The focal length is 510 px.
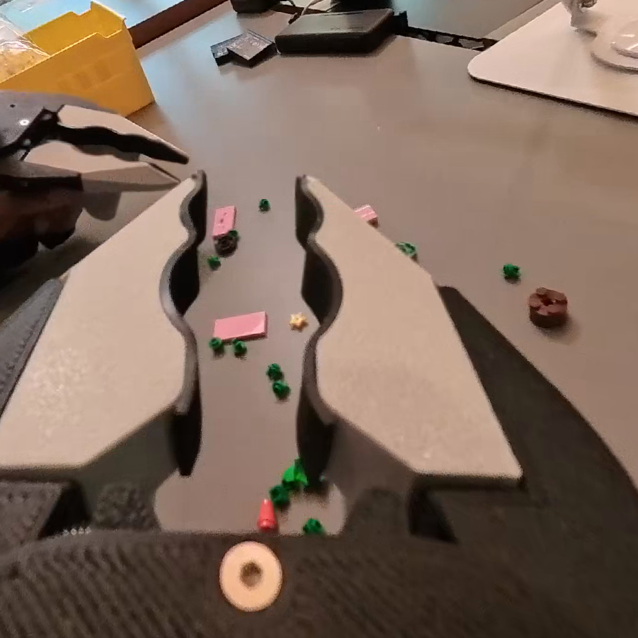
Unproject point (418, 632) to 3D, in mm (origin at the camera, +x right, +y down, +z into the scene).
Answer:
(8, 27, 54)

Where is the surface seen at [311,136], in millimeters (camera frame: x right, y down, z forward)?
(-8, -159, 418)

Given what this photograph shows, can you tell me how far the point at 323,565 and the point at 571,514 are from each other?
1.22 inches

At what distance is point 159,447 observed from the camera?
72mm

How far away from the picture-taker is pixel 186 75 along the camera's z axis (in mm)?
598

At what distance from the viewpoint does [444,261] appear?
29.7cm

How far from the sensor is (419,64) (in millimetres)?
449

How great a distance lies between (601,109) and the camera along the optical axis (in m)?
0.343

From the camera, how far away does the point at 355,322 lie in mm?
88

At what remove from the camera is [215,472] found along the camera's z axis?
25.1 cm

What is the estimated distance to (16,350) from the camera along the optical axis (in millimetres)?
76

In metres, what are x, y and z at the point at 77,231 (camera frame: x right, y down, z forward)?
(-0.218, -0.080, 0.424)

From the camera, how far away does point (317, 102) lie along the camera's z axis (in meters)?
0.457
